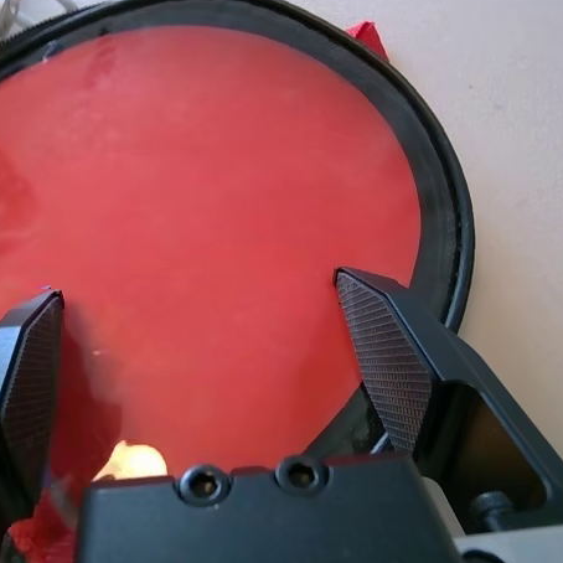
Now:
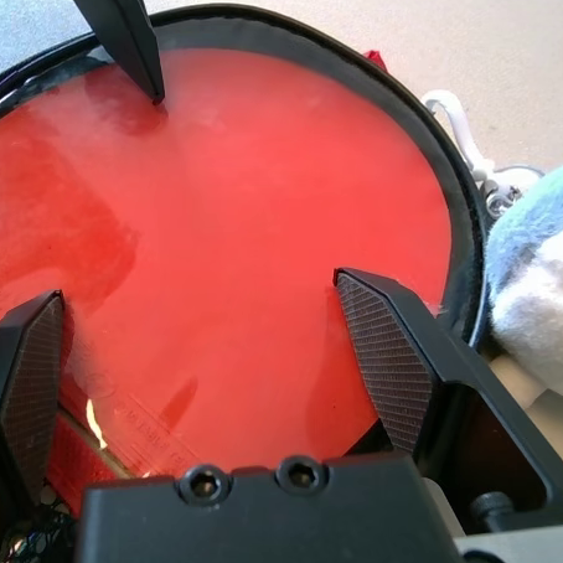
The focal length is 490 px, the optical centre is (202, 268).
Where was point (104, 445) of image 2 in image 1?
hidden
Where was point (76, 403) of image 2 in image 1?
hidden
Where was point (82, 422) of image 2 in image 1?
hidden
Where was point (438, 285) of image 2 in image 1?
hidden
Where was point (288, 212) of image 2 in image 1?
[243, 211]
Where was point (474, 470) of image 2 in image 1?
on the gripper
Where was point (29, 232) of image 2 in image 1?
out of view
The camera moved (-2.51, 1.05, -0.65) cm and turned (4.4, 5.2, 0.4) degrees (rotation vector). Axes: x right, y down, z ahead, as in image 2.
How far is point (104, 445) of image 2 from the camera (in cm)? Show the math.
In image 1: hidden, so can't triangulate
Estimated depth ~ 10.6 cm
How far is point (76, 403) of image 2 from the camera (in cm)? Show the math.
In image 1: hidden, so can't triangulate
Estimated depth ~ 11.2 cm
